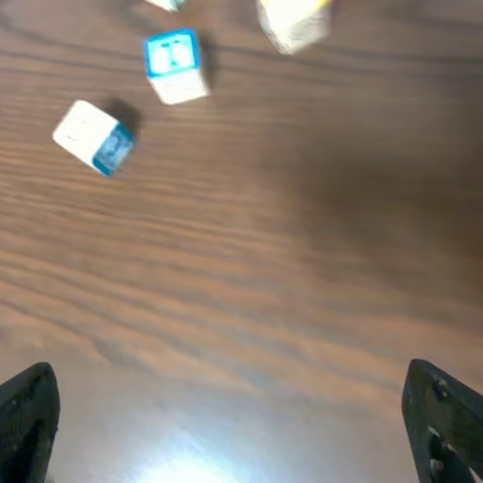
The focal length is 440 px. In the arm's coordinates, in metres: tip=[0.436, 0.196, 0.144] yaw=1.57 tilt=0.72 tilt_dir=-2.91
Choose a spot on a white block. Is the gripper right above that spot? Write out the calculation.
White block: at (171, 48)
Where the gripper would land: (279, 375)
Offset right in the image ≈ -0.057 m
Offset up in the image ≈ 0.190 m
Image right, in the arm's axes = (cos(yaw), sin(yaw)) = (cos(1.57), sin(1.57)) = (0.001, 1.000)
Image up, in the arm's axes = (-sin(yaw), cos(yaw)) = (-1.000, 0.001)
Move = offset right × image right + offset up × image up = -0.057 × (0.001, 1.000) + 0.190 × (-1.000, 0.001) = (-0.190, -0.057) m
Target = tip + move = (0.436, 0.196) + (-0.190, -0.057) = (0.246, 0.139) m
Distance to move = √((-0.190)² + (-0.057)²) = 0.198 m
Lined up (within 0.02 m)? 0.198 ≥ 0.02, so no
